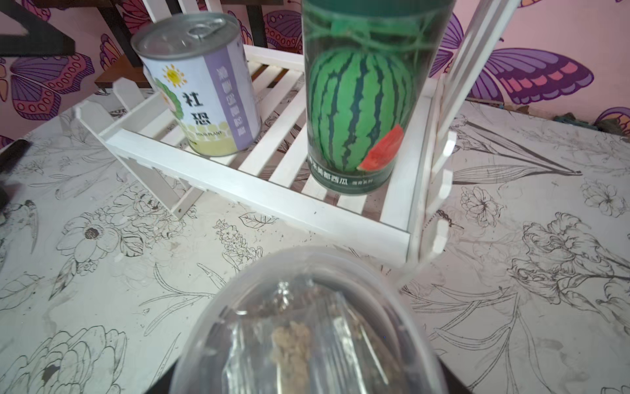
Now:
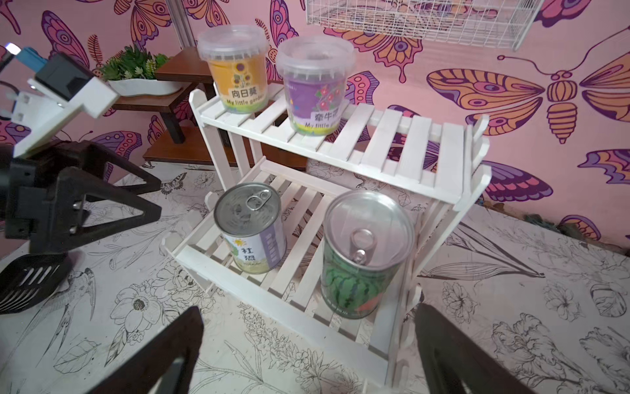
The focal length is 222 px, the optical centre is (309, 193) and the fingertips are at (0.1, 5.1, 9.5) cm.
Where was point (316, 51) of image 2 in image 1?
out of view
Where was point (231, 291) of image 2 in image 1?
[183, 174]
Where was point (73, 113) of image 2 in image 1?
out of view
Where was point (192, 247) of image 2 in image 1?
[132, 132]
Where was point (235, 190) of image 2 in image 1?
[172, 23]
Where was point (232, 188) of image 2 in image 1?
[166, 23]
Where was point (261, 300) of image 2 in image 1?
[223, 179]
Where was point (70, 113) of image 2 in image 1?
out of view
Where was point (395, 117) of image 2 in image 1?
out of view
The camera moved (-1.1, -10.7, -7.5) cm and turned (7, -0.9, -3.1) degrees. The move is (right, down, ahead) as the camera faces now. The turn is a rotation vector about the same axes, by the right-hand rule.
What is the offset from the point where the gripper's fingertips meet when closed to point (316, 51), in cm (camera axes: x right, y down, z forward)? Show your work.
Same point in image 1: out of view, so can't triangulate
Depth by eye ≈ 19.7 cm
Right of the camera ≈ 0.7 cm
Down from the camera ≈ -11.7 cm
From the fingertips = (right, down, depth) - fingertips = (0.7, -11.7, 19.7) - (0.1, 5.1, 9.5) = (0.6, -16.8, 10.2) cm
Between the fingers? no
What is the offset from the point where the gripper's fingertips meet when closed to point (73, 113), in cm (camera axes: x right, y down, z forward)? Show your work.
Same point in image 1: out of view, so can't triangulate
Depth by eye ≈ 20.1 cm
Right of the camera ≈ -21.5 cm
Down from the camera ≈ -6.7 cm
From the fingertips = (right, down, depth) - fingertips = (-21.5, -6.7, 20.1) - (0.1, 5.1, 9.5) = (-21.6, -11.8, 10.6) cm
Between the fingers? no
